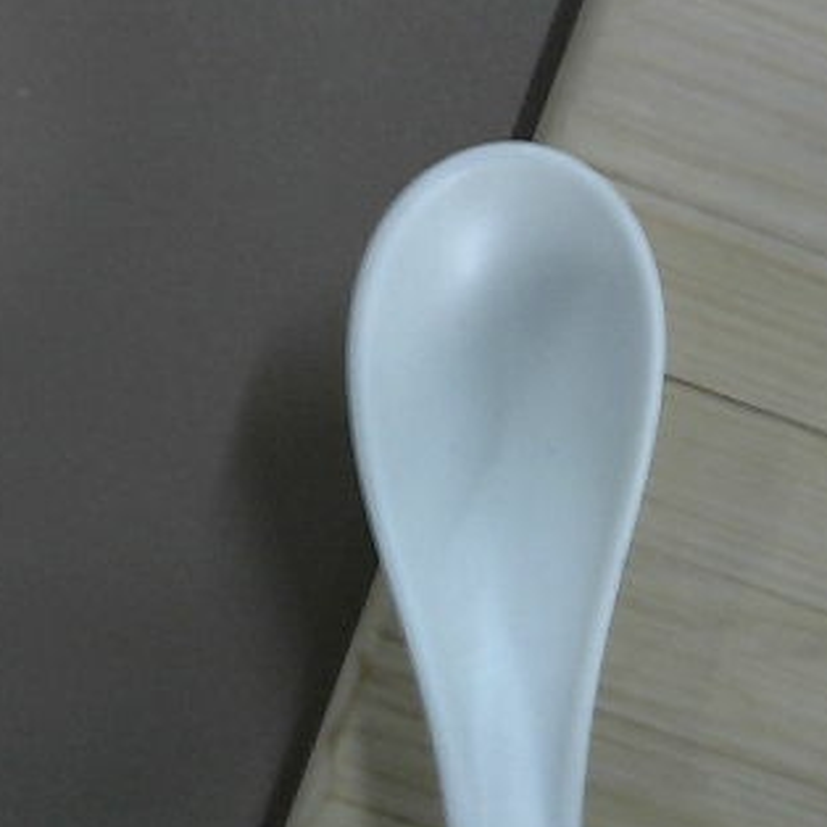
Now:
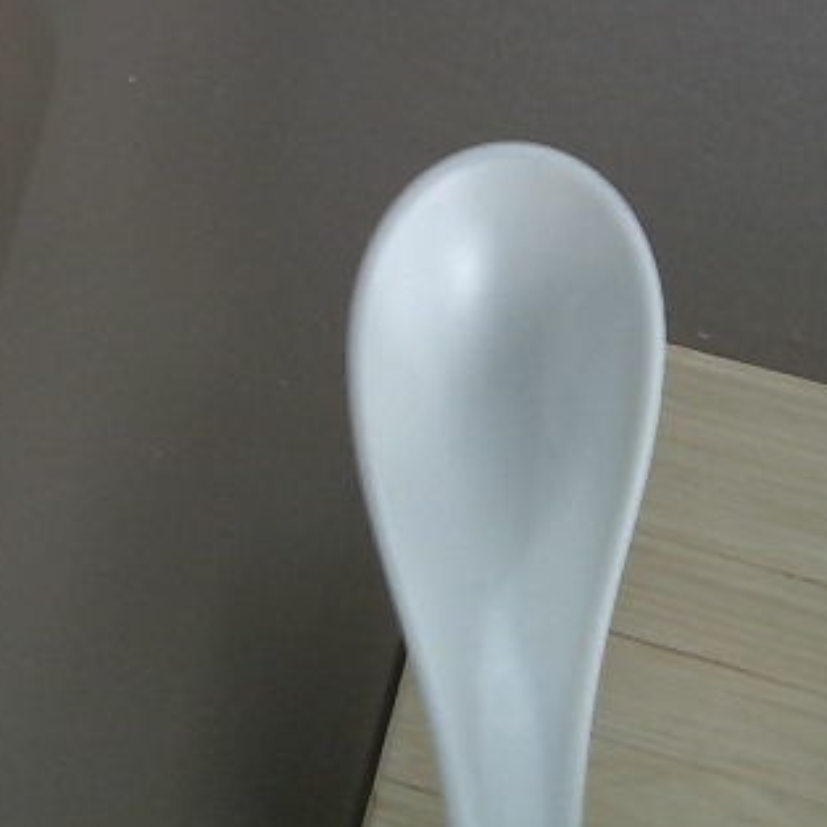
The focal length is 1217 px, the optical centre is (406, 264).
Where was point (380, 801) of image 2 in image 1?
[376, 671]
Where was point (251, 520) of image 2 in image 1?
[179, 216]
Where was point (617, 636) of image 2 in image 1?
[786, 424]
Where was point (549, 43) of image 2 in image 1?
out of view
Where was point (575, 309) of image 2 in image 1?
moved
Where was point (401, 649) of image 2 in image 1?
hidden
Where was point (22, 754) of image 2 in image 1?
out of view
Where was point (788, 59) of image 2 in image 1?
out of view
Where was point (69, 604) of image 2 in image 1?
out of view
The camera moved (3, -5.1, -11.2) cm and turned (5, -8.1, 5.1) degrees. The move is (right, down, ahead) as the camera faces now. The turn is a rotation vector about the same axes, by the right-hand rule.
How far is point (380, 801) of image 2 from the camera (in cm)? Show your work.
Same point in image 1: (376, 671)
Lens distortion: small
Without the rotation = (376, 671) rotated by (-5, 8.1, -5.1) degrees = (593, 790)
Parallax in x = 593 − 380 = 213 px
Pixels from centre = 593 − 406 = 187 px
Depth = (focal length × move right − pixels from centre × move ahead) ÷ parallax = (1217 × 3 − 187 × (-11.2)) ÷ 213 = (3651 − (-2094.4)) ÷ 213 = 5745.4 ÷ 213 = 27.0 cm
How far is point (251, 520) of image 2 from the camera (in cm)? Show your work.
Same point in image 1: (179, 216)
Lens distortion: small
Without the rotation = (179, 216) rotated by (-5, 8.1, -5.1) degrees = (355, 335)
Parallax in y = 335 − 520 = -185 px
Pixels from centre = 335 − 264 = 71 px
Depth = (focal length × move down − pixels from centre × move ahead) ÷ parallax = (1217 × (-5.1) − 71 × (-11.2)) ÷ (-185) = (-6206.7 − (-795.2)) ÷ (-185) = -5411.5 ÷ (-185) = 29.3 cm
